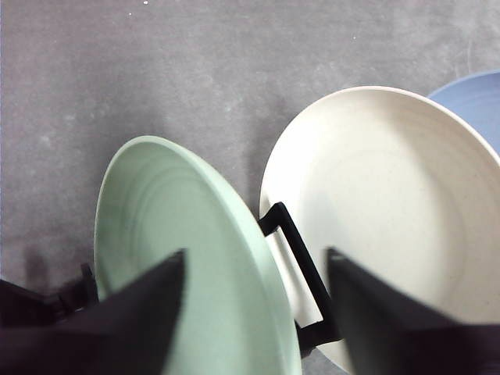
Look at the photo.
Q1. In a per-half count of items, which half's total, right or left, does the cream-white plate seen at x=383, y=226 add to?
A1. Right.

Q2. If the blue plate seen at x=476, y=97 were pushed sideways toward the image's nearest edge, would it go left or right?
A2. Right.

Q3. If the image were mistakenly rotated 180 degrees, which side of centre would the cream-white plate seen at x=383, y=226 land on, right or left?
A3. Left.

